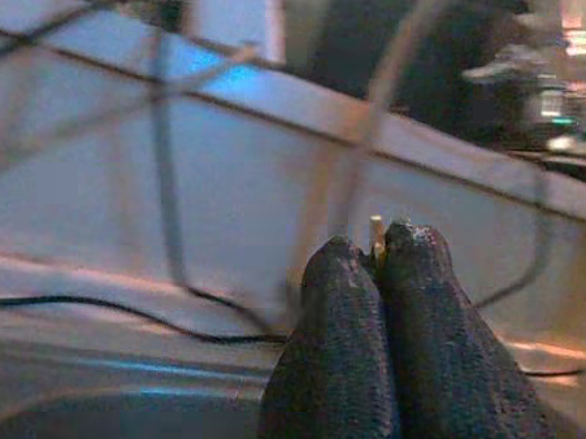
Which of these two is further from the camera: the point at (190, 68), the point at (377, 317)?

point at (190, 68)

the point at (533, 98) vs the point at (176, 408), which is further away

point at (176, 408)

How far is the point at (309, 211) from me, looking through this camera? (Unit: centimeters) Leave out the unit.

46.5

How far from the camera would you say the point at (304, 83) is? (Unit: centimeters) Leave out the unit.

41.5

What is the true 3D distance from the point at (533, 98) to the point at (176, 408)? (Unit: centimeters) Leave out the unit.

29.5

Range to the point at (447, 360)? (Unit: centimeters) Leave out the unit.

6.3

